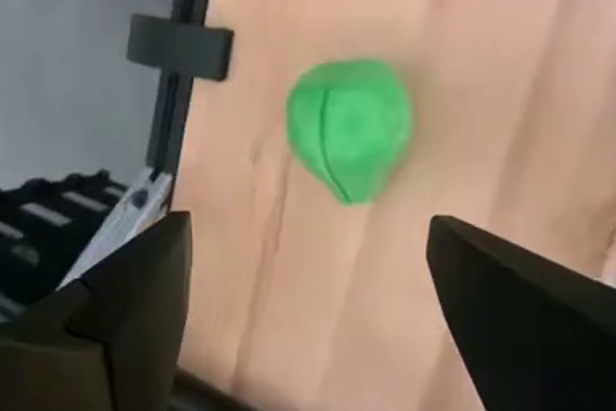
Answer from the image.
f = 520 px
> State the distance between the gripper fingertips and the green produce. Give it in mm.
Approx. 86 millimetres.
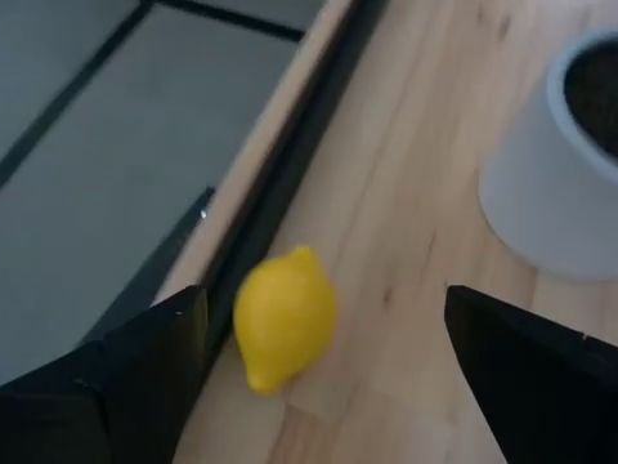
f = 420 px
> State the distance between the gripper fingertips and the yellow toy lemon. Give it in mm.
Approx. 63 millimetres.
